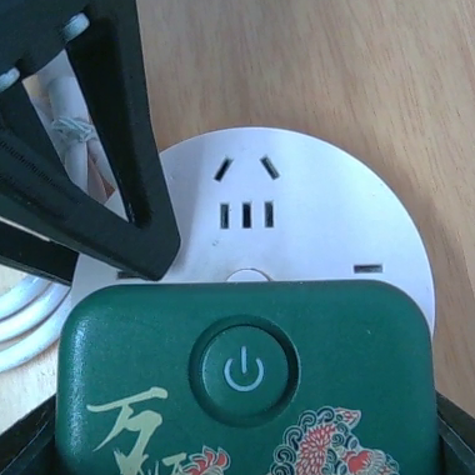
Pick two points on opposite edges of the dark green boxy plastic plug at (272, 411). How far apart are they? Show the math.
Physical span ≈ 5.5 cm
Edges: (58, 411), (435, 411)
Span in pixels = 435 - 58 = 377 px
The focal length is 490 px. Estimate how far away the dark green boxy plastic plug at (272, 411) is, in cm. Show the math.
Distance from the camera = focal length × physical span / span in pixels = 490 × 5.5 / 377 = 7.1 cm
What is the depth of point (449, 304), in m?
0.158
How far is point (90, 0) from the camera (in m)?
0.097
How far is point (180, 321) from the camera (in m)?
0.072
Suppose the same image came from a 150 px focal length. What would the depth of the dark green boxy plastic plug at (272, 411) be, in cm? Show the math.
Distance from the camera = focal length × physical span / span in pixels = 150 × 5.5 / 377 = 2.2 cm
